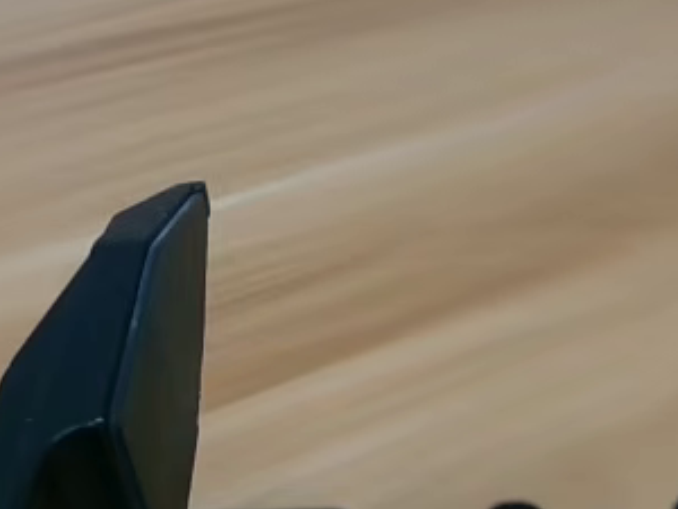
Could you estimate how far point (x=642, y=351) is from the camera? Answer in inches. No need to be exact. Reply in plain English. The depth is 11 inches.
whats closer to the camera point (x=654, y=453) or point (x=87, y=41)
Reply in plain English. Point (x=654, y=453) is closest.
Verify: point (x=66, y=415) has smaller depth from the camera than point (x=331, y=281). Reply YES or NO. YES
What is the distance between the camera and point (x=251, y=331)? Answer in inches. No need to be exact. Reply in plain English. 11 inches from the camera.
